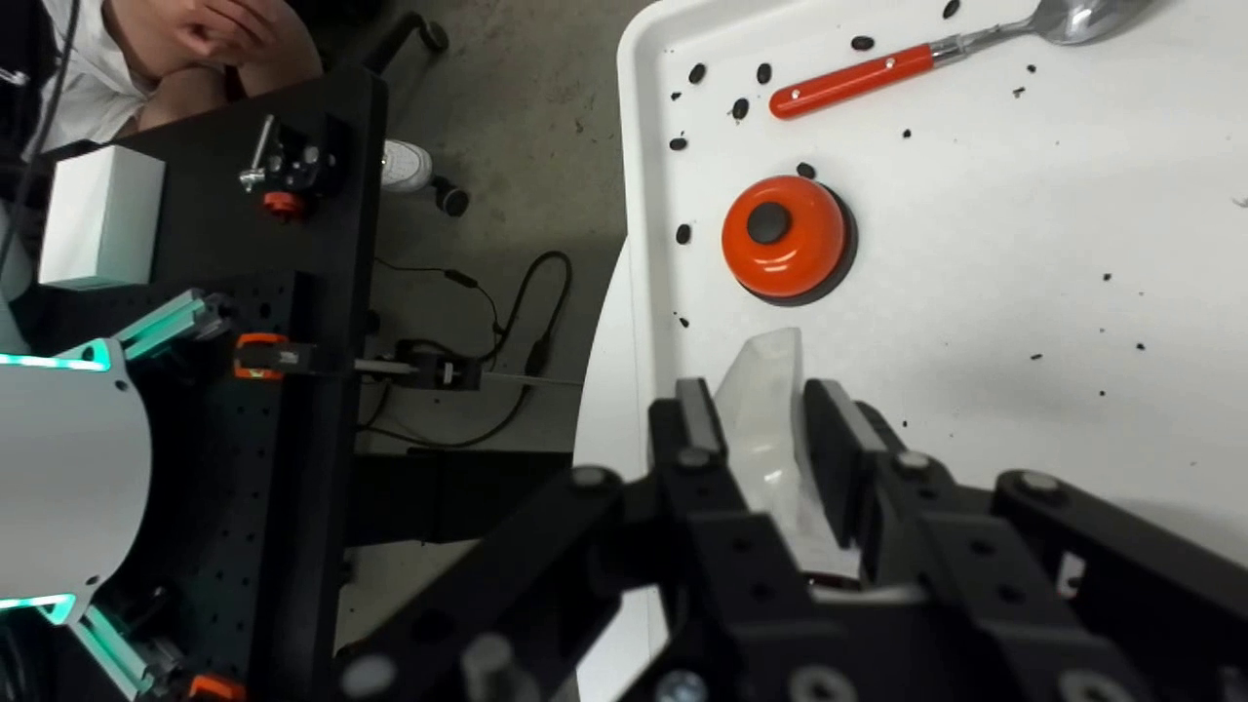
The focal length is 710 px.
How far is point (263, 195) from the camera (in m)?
0.47
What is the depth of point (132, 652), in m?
0.43
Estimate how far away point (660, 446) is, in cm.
13.8
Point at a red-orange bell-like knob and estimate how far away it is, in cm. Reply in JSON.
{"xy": [786, 239], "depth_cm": 36.8}
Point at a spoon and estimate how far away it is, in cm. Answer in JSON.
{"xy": [857, 84], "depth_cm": 38.7}
